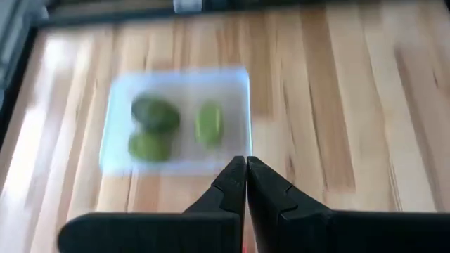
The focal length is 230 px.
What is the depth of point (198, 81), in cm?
37.7
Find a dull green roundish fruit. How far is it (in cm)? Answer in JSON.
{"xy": [155, 112], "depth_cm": 31.5}
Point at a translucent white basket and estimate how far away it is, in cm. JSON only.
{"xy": [194, 86], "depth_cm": 37.4}
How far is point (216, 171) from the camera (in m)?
0.322
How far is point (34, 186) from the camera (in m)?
0.345
